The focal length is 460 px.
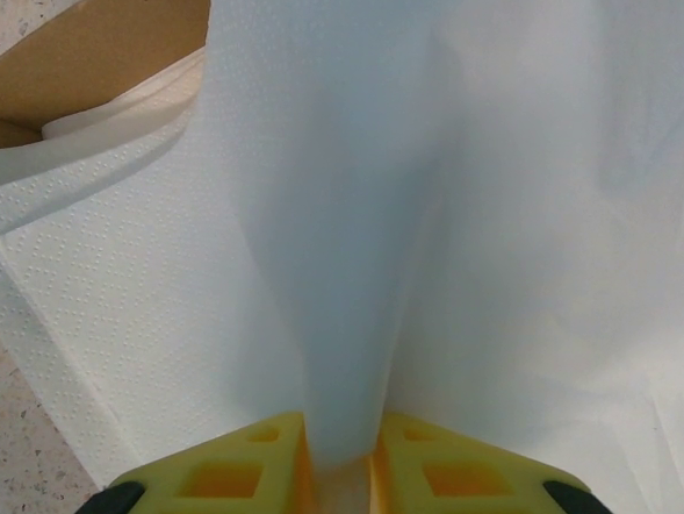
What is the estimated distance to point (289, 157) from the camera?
0.334 ft

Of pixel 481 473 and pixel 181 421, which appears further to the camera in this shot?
pixel 181 421

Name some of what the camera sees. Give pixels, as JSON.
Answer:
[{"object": "brown box", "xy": [99, 52]}, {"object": "white napkin", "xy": [424, 214]}]

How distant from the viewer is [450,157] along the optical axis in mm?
103

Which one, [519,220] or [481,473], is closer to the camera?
[481,473]

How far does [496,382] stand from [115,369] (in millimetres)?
92

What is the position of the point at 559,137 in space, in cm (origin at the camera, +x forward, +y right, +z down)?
(10.5, 5.0, -2.7)

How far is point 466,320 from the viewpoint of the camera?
0.106 metres

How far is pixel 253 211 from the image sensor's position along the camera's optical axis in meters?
0.104

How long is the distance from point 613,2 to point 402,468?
0.345ft

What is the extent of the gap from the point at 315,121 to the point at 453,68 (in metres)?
0.033

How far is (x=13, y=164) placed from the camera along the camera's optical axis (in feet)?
0.358

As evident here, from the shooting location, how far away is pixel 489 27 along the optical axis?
0.101m

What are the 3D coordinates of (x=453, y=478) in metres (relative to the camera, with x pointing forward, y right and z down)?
(0.071, 0.017, 0.035)

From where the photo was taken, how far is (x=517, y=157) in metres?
0.105

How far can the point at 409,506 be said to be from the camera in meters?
0.057

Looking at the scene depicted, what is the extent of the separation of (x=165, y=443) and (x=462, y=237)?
87 mm
